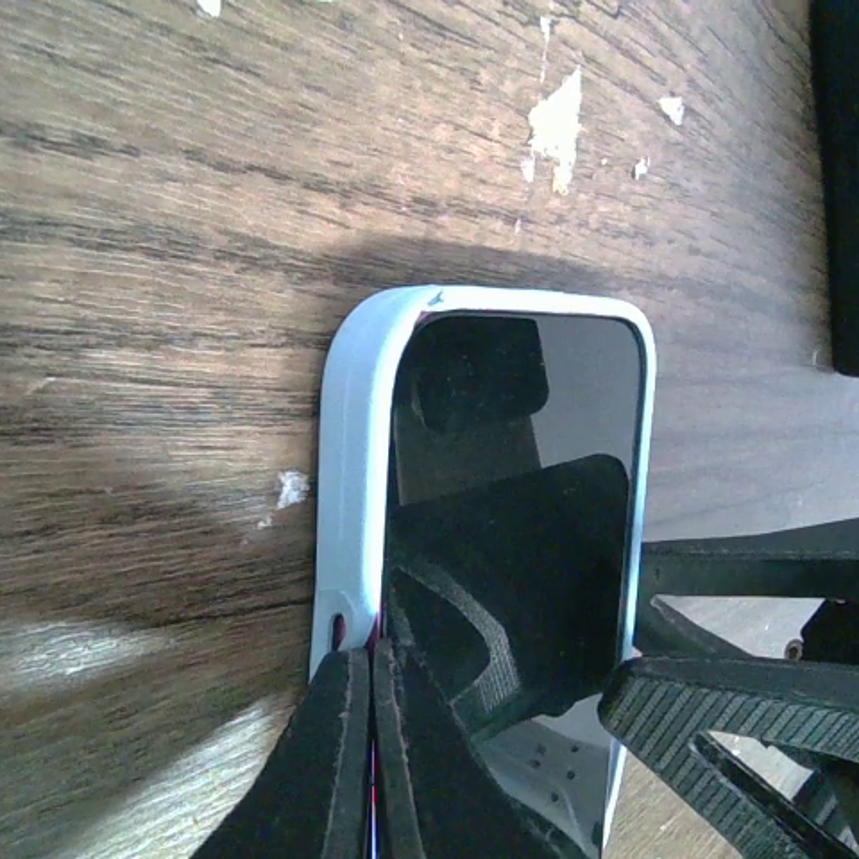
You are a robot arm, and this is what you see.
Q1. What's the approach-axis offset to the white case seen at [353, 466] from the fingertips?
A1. Still 8 mm.

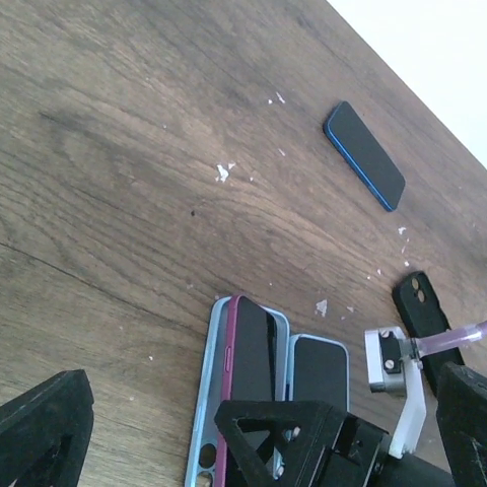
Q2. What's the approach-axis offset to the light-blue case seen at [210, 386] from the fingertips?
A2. Still 154 mm.

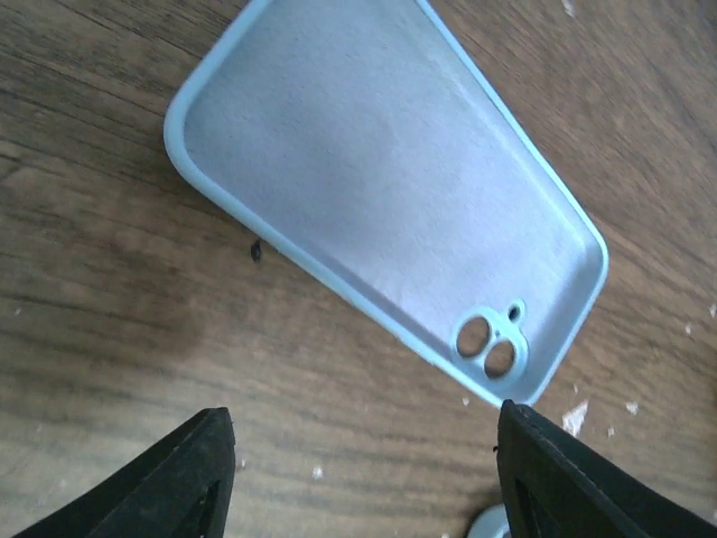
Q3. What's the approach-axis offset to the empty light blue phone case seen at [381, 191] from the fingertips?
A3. Still 57 mm.

